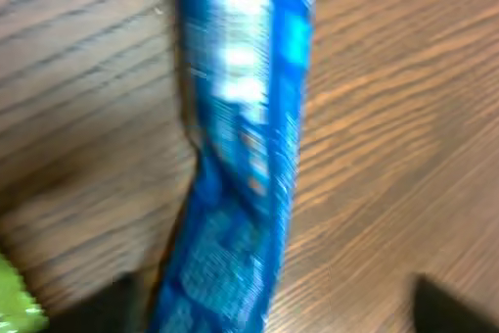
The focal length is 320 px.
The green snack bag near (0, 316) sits 90 millimeters from the gripper's fingertips.
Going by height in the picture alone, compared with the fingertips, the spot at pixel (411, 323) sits lower.
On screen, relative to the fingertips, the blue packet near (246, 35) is higher.
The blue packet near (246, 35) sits 87 millimeters from the gripper's fingertips.
